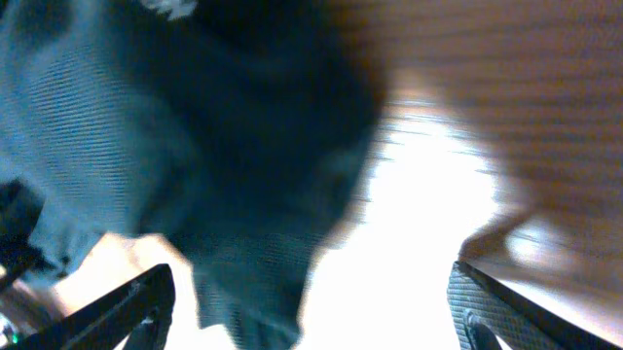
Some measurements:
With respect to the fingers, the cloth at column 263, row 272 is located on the left.
